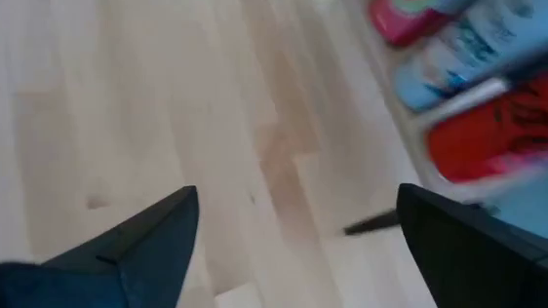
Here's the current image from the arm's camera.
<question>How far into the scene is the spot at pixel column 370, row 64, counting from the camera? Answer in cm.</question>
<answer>33</answer>
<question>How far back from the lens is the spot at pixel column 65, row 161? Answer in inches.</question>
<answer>12</answer>
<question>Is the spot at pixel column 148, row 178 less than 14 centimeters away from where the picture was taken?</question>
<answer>no</answer>
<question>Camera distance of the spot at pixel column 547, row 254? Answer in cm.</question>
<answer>6</answer>
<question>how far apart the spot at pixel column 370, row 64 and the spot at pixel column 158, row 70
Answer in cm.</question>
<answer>24</answer>
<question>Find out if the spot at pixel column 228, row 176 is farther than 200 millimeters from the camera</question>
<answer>yes</answer>
